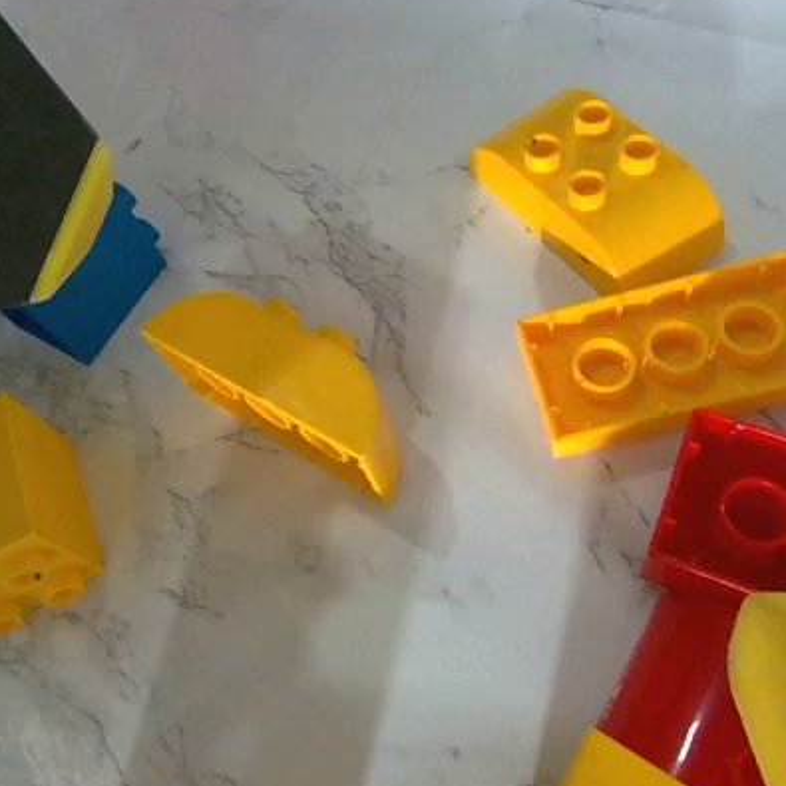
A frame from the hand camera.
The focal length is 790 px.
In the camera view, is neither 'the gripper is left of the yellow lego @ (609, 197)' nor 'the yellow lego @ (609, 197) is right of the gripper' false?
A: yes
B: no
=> A
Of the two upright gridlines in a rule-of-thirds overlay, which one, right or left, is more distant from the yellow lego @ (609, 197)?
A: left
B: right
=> A
